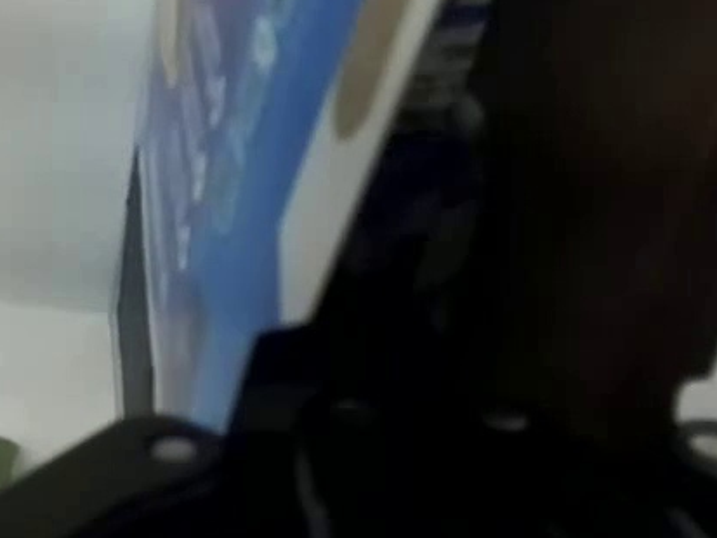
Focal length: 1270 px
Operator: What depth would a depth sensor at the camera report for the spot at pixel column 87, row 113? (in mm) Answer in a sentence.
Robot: Relative to the camera, the spot at pixel column 87, row 113 sits at a depth of 279 mm.
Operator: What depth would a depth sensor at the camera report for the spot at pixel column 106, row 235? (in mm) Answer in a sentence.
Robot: Relative to the camera, the spot at pixel column 106, row 235 sits at a depth of 297 mm.
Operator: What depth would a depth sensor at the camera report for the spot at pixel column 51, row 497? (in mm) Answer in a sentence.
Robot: Relative to the camera, the spot at pixel column 51, row 497 sits at a depth of 110 mm.
